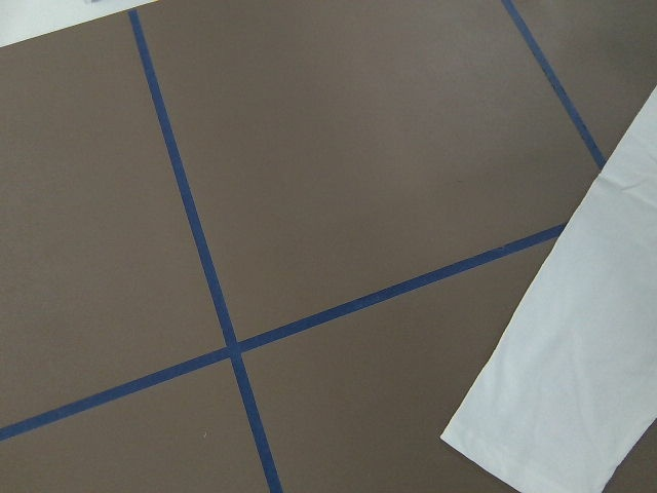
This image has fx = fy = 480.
[request] whats closer to the camera the point at <313, 310> or the point at <440, 30>
[reply] The point at <313, 310>.
[request] Depth of the point at <589, 169> from the viewer?
[reply] 0.475 m.
[request] What's the z-distance of the point at <220, 142> from the camera?
[reply] 0.486 m.
